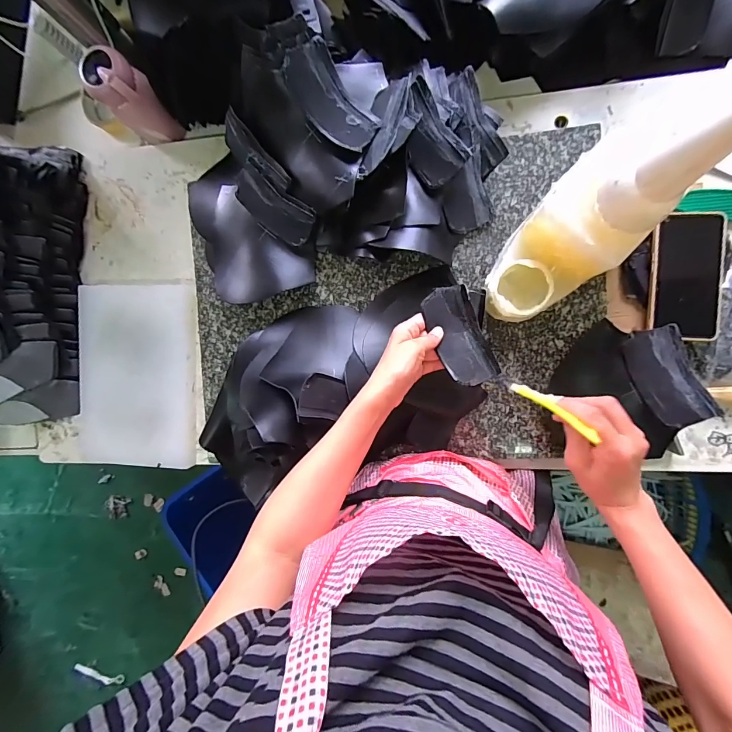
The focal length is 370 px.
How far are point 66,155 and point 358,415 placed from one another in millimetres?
691

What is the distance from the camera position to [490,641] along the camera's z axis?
0.686 ft

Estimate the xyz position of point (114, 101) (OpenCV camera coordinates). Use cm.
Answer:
(-35.9, -37.9, 52.8)

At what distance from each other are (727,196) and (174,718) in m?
0.77

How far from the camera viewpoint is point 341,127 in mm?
460

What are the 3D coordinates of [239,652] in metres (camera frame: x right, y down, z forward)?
(-0.081, 0.184, 0.237)

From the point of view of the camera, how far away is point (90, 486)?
1612 mm

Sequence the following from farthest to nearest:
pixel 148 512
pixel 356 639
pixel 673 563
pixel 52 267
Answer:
pixel 148 512, pixel 52 267, pixel 673 563, pixel 356 639

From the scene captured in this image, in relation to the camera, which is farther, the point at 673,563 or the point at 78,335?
the point at 78,335

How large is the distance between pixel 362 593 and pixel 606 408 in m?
0.28

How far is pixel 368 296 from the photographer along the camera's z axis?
1.797ft

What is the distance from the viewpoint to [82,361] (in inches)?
24.28

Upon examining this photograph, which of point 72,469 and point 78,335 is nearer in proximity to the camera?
point 78,335

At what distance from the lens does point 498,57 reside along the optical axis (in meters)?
0.53

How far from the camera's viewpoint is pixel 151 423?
0.60m

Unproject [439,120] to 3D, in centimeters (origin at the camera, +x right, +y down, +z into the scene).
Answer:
(9.2, -30.9, 46.4)

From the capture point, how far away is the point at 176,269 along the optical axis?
611mm

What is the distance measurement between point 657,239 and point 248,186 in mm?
551

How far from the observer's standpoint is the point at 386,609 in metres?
0.22

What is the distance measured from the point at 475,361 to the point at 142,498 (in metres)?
1.65

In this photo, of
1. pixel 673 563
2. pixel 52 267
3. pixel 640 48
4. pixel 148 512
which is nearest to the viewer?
pixel 673 563

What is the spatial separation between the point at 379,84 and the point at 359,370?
1.266ft
